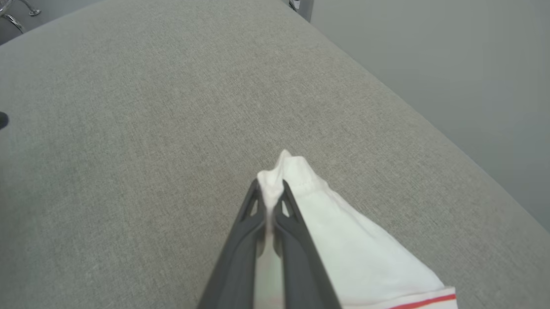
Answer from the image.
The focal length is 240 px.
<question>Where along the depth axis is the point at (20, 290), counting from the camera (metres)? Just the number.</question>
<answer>0.170</answer>
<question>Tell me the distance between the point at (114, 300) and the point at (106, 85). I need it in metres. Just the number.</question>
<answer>0.223</answer>
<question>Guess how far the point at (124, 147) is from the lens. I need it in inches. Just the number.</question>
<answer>8.8</answer>
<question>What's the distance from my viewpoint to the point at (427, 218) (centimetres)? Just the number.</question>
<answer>20.6</answer>
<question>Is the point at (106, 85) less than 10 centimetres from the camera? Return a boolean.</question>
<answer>False</answer>
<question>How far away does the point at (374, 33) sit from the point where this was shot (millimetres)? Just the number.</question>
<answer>511</answer>
